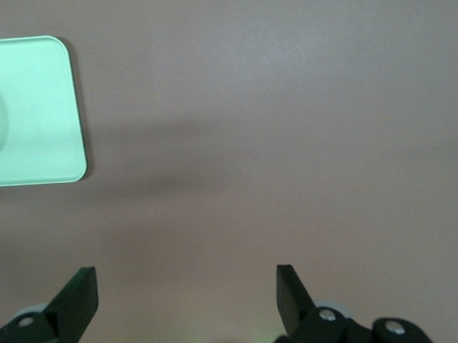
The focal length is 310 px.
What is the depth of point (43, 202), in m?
0.60
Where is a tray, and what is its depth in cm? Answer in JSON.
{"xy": [21, 75], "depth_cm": 54.4}
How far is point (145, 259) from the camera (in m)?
0.62
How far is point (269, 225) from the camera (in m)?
0.60
